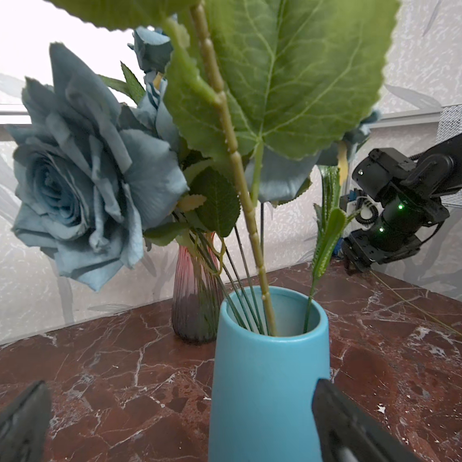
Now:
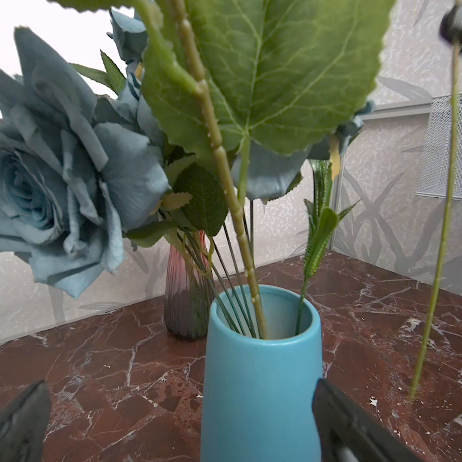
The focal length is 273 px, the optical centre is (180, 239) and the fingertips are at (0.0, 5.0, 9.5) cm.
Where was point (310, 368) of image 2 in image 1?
[316, 368]
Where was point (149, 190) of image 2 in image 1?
[168, 191]
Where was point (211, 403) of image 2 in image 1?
[219, 402]
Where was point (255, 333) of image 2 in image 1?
[263, 331]
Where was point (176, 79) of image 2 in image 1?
[198, 92]
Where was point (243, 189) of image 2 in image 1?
[255, 191]
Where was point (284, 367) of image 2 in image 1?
[290, 363]
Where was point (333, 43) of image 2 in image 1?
[341, 59]
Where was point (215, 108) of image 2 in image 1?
[232, 117]
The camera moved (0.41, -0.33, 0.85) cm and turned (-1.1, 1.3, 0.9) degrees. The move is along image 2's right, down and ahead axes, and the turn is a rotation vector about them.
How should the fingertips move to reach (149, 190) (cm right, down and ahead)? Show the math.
Same point in image 1: (168, 191)
Lens distortion: small
With the camera's turn undone = (168, 191) rotated by (1.1, -1.3, -0.9) degrees = (161, 186)
Parallax in x = 161 - 149 = 12 px
Pixels from centre = 161 - 180 = -19 px
Depth = (focal length × move right - pixels from centre × move ahead) / parallax = (273 × 0.41 - (-19) × 0.85) / 12 = (111.93 - (-16.15)) / 12 = 128.08 / 12 = 10.7 cm
Right of the camera = (x - centre x) × depth / focal length = (149 - 180) × 10.7 / 273 = -1.2 cm
Down from the camera = (y - centre y) × depth / focal length = (190 - 239) × 10.7 / 273 = -1.9 cm
Offset = (right, down, depth) - fingertips = (-1.2, -1.9, 10.7) - (0.0, 5.0, 9.5) = (-1.2, -6.9, 1.2) cm
Between the fingers? no
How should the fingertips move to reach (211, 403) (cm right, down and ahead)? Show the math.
Same point in image 1: (219, 402)
Lens distortion: small
With the camera's turn undone = (219, 402) rotated by (1.1, -1.3, -0.9) degrees = (215, 394)
Parallax in y = 394 - 403 = -9 px, too small to triangulate
Depth ≈ 17.9 cm
Right of the camera ≈ 2.0 cm
Down from the camera ≈ 10.1 cm
Offset = (right, down, depth) - fingertips = (2.0, 10.1, 17.9) - (0.0, 5.0, 9.5) = (2.0, 5.1, 8.4) cm
Between the fingers? no
